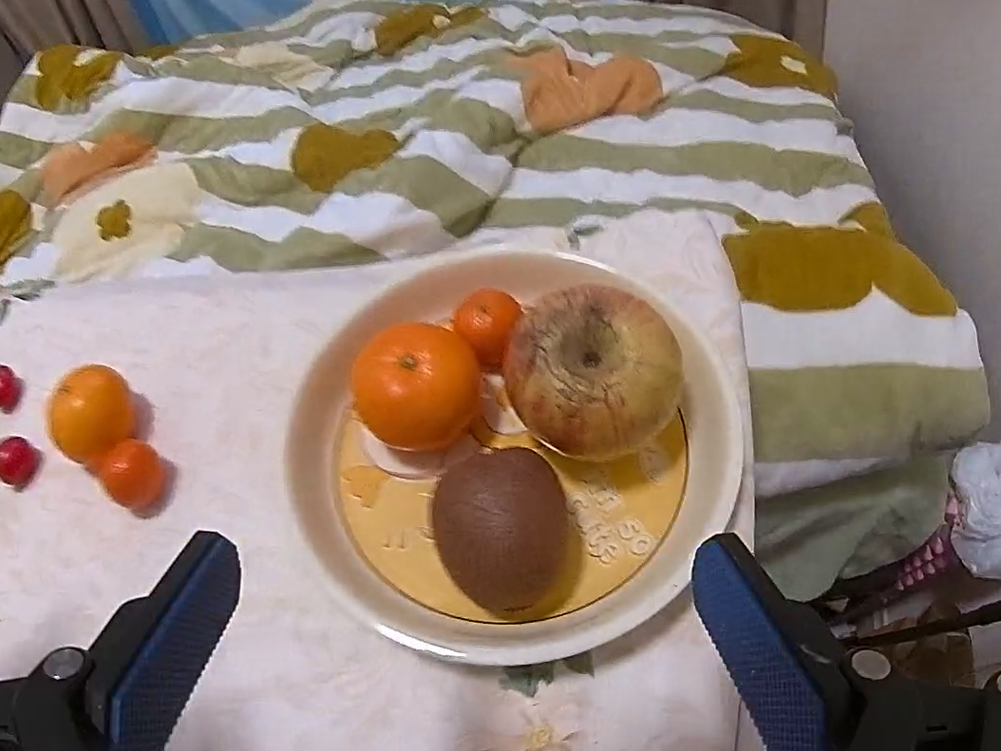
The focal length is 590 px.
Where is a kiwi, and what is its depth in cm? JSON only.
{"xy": [501, 528], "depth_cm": 20.2}
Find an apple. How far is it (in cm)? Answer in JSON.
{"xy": [592, 371], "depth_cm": 21.4}
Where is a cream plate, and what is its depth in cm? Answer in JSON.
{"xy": [638, 606], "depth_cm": 18.9}
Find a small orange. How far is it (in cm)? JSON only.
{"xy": [487, 324], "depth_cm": 27.1}
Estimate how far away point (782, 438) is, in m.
0.400
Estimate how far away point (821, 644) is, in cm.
7.0
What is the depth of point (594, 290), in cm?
22.8
